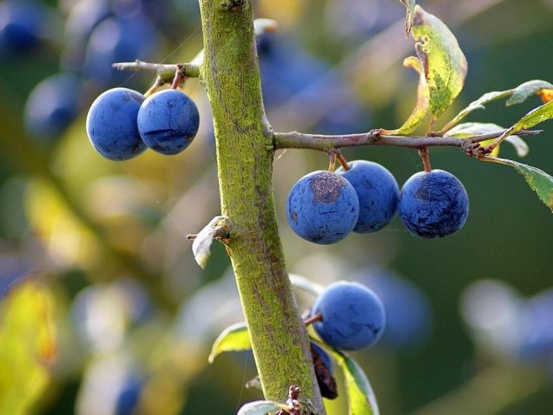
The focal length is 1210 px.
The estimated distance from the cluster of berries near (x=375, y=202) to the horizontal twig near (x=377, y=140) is 2.8 centimetres.
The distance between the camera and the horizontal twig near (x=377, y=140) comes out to 20.7 centimetres.
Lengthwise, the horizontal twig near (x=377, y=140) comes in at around 4.5 centimetres.
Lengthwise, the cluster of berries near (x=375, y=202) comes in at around 3.4 centimetres.
